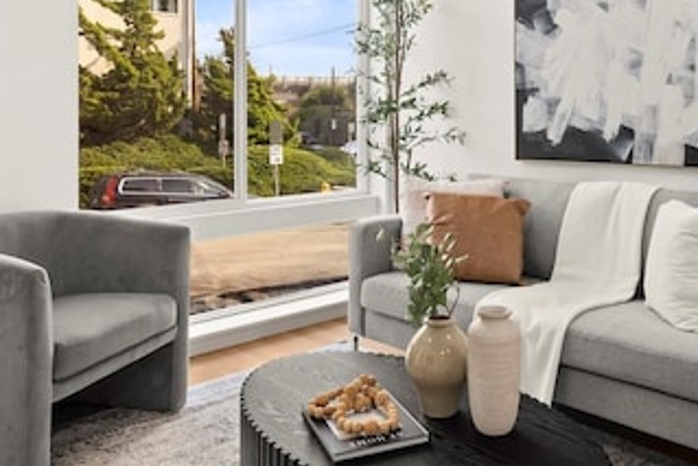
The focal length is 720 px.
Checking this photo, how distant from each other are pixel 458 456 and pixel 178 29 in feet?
8.85

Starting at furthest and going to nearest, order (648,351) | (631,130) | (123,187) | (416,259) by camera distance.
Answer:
1. (123,187)
2. (631,130)
3. (648,351)
4. (416,259)

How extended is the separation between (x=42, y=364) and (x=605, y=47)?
244cm

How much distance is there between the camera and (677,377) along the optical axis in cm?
206

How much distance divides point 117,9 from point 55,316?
156cm

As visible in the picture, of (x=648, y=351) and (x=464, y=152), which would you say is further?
(x=464, y=152)

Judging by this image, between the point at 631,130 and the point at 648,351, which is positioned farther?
the point at 631,130

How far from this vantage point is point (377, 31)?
4009 millimetres

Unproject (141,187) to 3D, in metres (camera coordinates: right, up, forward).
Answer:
(-0.97, 0.23, 3.60)

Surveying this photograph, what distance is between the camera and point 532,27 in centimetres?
334

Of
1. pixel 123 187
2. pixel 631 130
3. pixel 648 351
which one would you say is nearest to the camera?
pixel 648 351

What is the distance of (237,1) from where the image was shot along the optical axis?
378cm

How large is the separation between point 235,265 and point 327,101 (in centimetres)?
106

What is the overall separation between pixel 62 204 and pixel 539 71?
2213mm

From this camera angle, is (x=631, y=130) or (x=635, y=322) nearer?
(x=635, y=322)

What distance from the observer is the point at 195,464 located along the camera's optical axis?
2.52 metres

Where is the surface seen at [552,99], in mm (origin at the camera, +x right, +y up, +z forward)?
(974, 635, 3306)

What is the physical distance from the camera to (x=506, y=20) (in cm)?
353

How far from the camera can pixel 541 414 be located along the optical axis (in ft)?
5.99

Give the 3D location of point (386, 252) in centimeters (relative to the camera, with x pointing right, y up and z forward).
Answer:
(18, -8, 325)

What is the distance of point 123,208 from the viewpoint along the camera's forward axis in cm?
359

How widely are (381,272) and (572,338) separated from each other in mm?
1089

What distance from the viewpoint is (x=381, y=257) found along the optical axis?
3.24 meters
